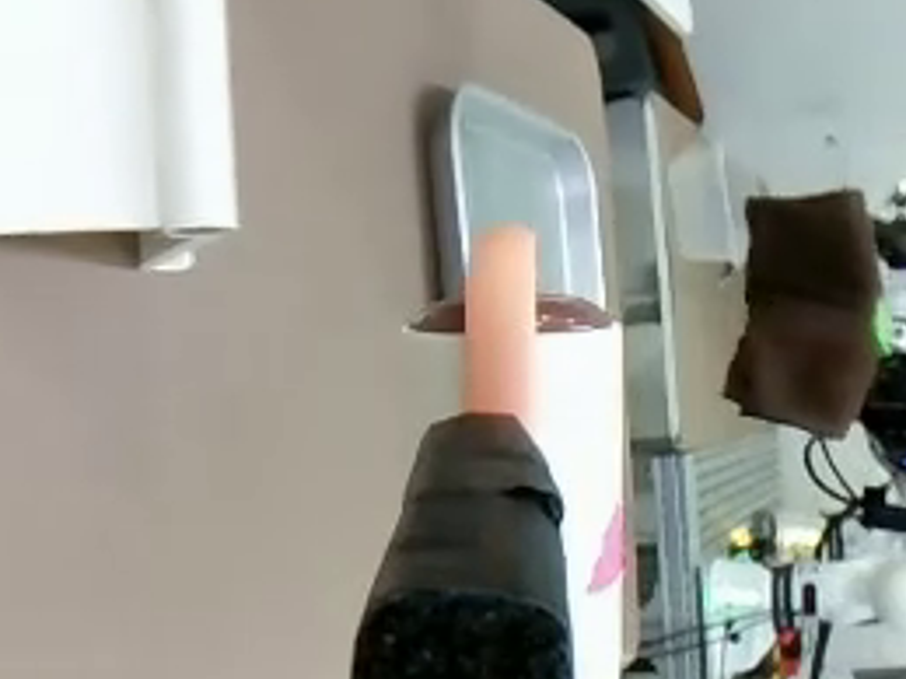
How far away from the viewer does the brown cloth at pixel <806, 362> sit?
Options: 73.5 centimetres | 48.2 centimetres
73.5 centimetres

